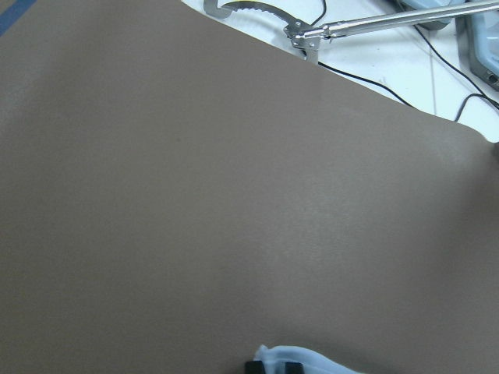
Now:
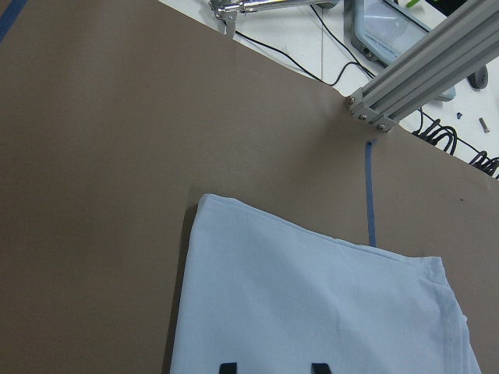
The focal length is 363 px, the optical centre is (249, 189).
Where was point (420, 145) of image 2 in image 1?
out of view
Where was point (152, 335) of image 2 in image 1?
out of view
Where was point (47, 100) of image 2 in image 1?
out of view
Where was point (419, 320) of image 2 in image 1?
out of view
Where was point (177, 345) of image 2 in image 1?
out of view
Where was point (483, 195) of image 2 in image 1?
out of view
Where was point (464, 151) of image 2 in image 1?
out of view
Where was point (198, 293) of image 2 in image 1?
out of view
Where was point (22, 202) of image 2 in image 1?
out of view
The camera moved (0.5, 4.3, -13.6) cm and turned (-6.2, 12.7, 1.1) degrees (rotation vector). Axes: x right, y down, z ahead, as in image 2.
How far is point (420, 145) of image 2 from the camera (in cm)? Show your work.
In image 1: out of view, so can't triangulate
Depth by eye ≈ 53.6 cm
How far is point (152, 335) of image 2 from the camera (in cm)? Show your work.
In image 1: out of view, so can't triangulate
Depth by eye ≈ 26.0 cm
